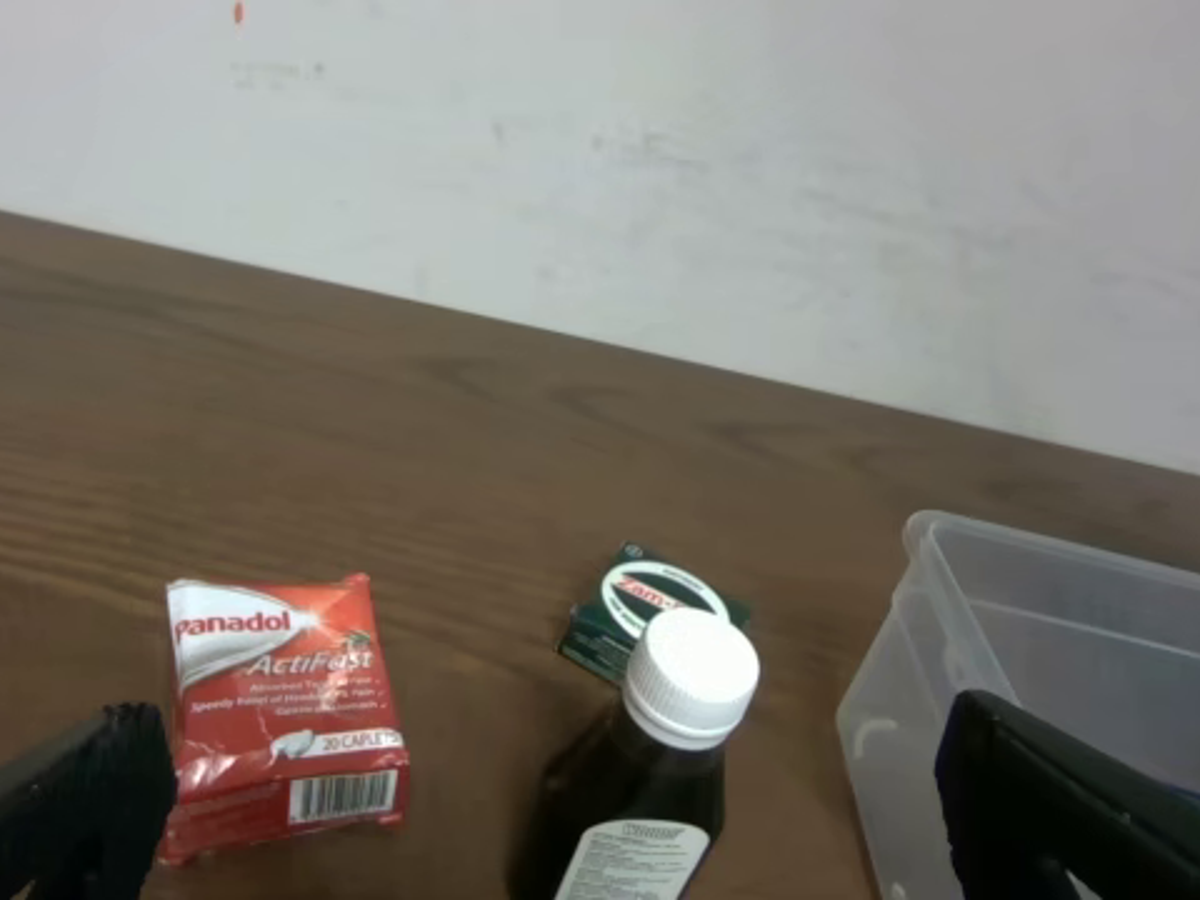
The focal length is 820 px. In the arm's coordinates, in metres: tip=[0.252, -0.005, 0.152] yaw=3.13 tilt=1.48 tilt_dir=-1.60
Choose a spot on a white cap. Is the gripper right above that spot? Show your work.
White cap: at (693, 661)
Going straight down, the gripper lands: below the image
Error right in the image ≈ 0.053 m
Error up in the image ≈ 0.077 m
Image right, in the arm's axes = (cos(yaw), sin(yaw)) = (cos(3.13), sin(3.13)) = (-1.000, 0.012)
Image up, in the arm's axes = (-sin(yaw), cos(yaw)) = (-0.012, -1.000)
Move = error right × image right + error up × image up = 0.053 × (-1.000, 0.012) + 0.077 × (-0.012, -1.000) = (-0.054, -0.076) m
Target = tip + move = (0.252, -0.005) + (-0.054, -0.076) = (0.198, -0.081) m
Distance to move = √((-0.054)² + (-0.076)²) = 0.093 m
Lined up (within 0.02 m)? 0.093 ≥ 0.02, so no
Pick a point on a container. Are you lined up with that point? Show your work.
Container: at (1166, 661)
Going straight down, the gripper lands: below the image
Error right in the image ≈ 0.284 m
Error up in the image ≈ 0.168 m
Image right, in the arm's axes = (cos(yaw), sin(yaw)) = (cos(3.13), sin(3.13)) = (-1.000, 0.012)
Image up, in the arm's axes = (-sin(yaw), cos(yaw)) = (-0.012, -1.000)
Move = error right × image right + error up × image up = 0.284 × (-1.000, 0.012) + 0.168 × (-0.012, -1.000) = (-0.286, -0.165) m
Target = tip + move = (0.252, -0.005) + (-0.286, -0.165) = (-0.034, -0.170) m
Distance to move = √((-0.286)² + (-0.165)²) = 0.330 m
Lined up (within 0.02 m)? 0.330 ≥ 0.02, so no
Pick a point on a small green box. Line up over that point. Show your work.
Small green box: at (643, 586)
Going straight down, the gripper lands: below the image
Error right in the image ≈ 0.082 m
Error up in the image ≈ 0.204 m
Image right, in the arm's axes = (cos(yaw), sin(yaw)) = (cos(3.13), sin(3.13)) = (-1.000, 0.012)
Image up, in the arm's axes = (-sin(yaw), cos(yaw)) = (-0.012, -1.000)
Move = error right × image right + error up × image up = 0.082 × (-1.000, 0.012) + 0.204 × (-0.012, -1.000) = (-0.084, -0.203) m
Target = tip + move = (0.252, -0.005) + (-0.084, -0.203) = (0.168, -0.208) m
Distance to move = √((-0.084)² + (-0.203)²) = 0.220 m
Lined up already (within 0.02 m)? 0.220 ≥ 0.02, so no
